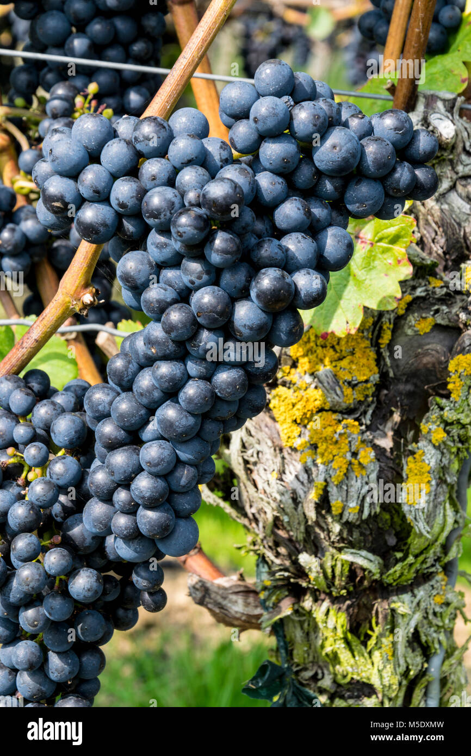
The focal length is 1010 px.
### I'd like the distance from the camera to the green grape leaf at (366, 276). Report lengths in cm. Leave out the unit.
42.9

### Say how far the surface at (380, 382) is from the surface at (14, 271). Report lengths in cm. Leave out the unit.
17.8

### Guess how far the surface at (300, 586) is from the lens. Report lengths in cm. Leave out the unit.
48.6

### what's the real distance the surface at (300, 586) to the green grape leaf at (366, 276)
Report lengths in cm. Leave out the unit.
15.6

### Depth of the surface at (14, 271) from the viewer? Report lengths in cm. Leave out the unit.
47.5

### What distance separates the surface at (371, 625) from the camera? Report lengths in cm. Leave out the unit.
47.6

